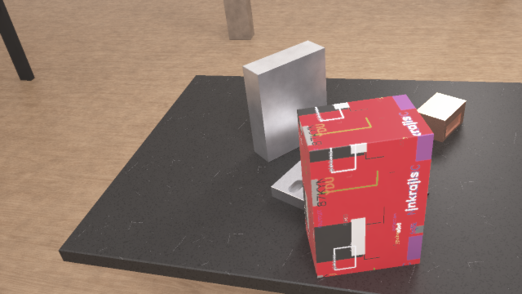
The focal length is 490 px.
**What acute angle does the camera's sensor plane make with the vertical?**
34°

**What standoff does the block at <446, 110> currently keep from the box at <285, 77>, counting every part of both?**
17 centimeters

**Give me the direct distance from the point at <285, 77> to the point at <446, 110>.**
32 centimeters

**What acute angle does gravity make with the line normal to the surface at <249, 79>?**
90°

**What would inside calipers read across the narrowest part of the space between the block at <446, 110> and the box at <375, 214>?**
23 centimeters

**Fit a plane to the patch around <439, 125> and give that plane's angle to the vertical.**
0°

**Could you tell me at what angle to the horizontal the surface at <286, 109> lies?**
90°

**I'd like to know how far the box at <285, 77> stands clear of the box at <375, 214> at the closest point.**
20 centimeters

